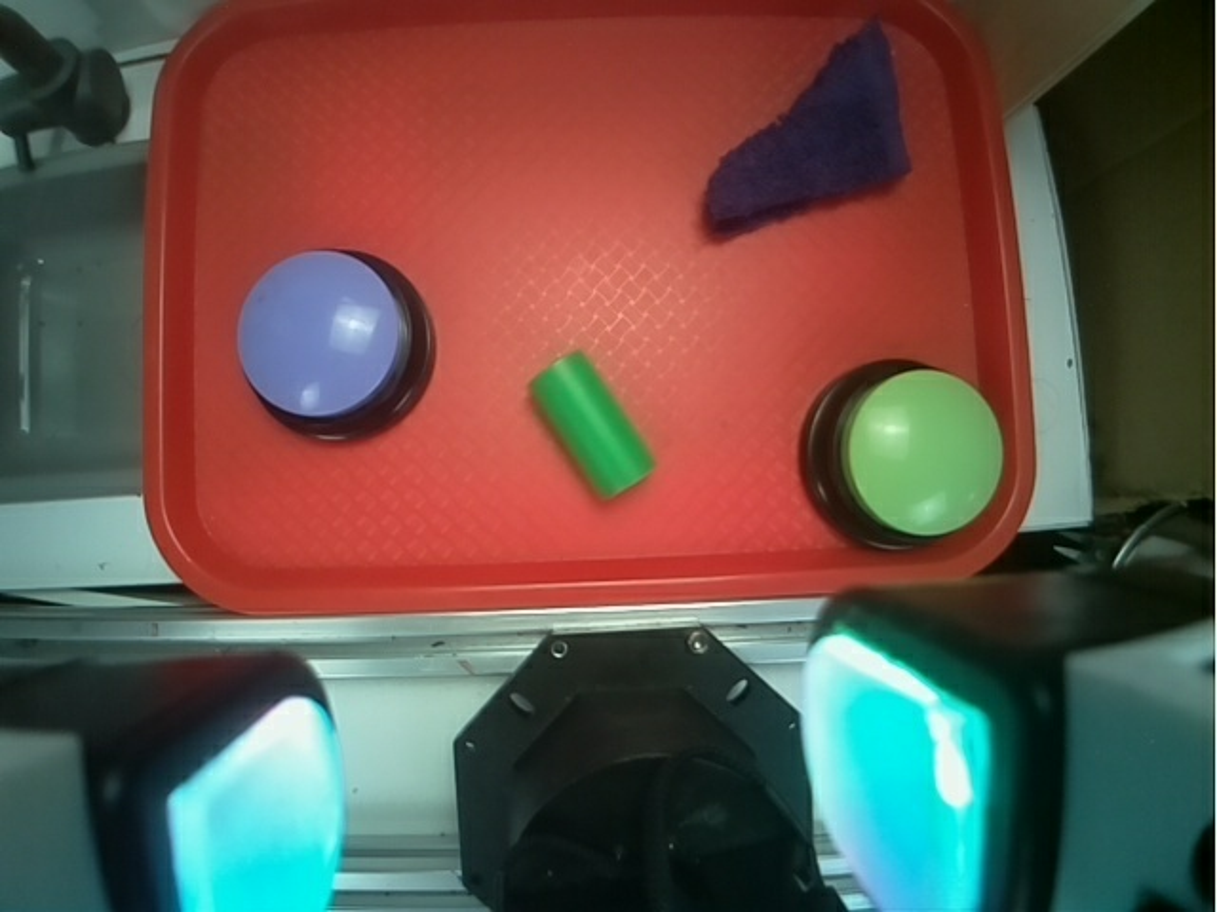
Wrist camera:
Question: How much length does the green cylinder have (cm)?
Answer: Around 6.5 cm, longest side.

Question: gripper aperture needed for the green cylinder (cm)?
Answer: 3.2 cm

Question: How far is the smaller green button at (921, 453) from the green cylinder at (590, 424) (cm)?
Answer: Best guess: 13.9 cm.

Question: distance from camera to the dark purple cloth (cm)?
Answer: I'd estimate 28.0 cm.

